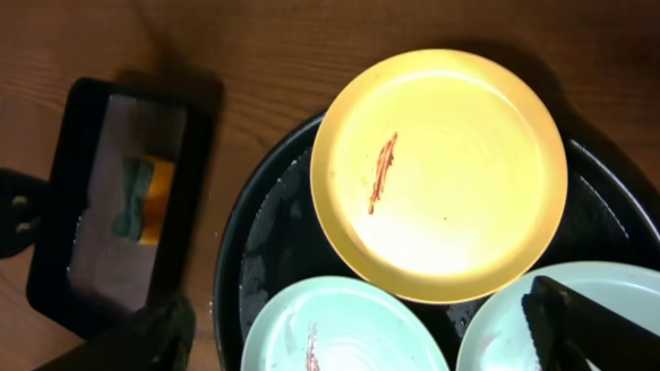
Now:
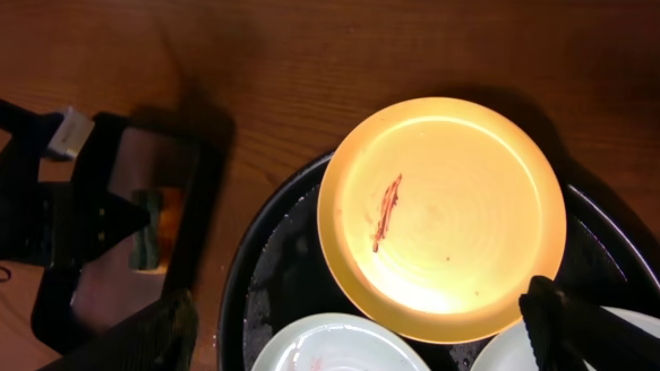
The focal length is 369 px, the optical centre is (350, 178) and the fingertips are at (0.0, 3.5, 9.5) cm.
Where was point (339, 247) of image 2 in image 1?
[333, 210]
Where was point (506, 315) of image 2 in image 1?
[504, 273]
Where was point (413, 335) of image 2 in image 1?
[410, 296]
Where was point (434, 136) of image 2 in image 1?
[430, 91]
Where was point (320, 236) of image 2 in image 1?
[314, 200]
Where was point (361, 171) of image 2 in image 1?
[355, 131]
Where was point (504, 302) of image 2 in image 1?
[502, 261]
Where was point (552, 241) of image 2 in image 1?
[553, 198]
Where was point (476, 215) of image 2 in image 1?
[474, 174]
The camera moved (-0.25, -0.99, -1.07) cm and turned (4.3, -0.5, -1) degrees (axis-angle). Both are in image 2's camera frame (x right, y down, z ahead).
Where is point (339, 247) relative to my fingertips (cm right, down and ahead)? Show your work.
Match in image 1: (333, 210)
Lens distortion: small
With the camera's turn undone = (333, 210) rotated by (-4.3, 0.5, 1) degrees = (335, 238)
Parallax in y = 238 − 247 = -9 px, too small to triangulate
Depth ≈ 32.2 cm
Right of the camera = (x − centre x) × depth ÷ focal length = (339 − 350) × 32.2 ÷ 369 = -1.0 cm
Down from the camera = (y − centre y) × depth ÷ focal length = (247 − 178) × 32.2 ÷ 369 = 6.0 cm
From the fingertips = (right, down, depth) − fingertips = (-1.0, 6.0, 32.2) − (0.0, 3.5, 9.5) = (-1.0, 2.5, 22.7) cm
Would the fingertips close on that exact spot? no
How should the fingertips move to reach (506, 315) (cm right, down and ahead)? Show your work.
Match in image 1: (504, 273)
Lens distortion: small
With the camera's turn undone = (504, 273) rotated by (-4.3, 0.5, 1) degrees = (509, 306)
Parallax in y = 306 − 315 = -9 px, too small to triangulate
Depth ≈ 26.4 cm
Right of the camera ≈ 11.3 cm
Down from the camera ≈ 9.9 cm
From the fingertips = (right, down, depth) − fingertips = (11.3, 9.9, 26.4) − (0.0, 3.5, 9.5) = (11.3, 6.4, 16.9) cm
Would the fingertips close on that exact spot? no
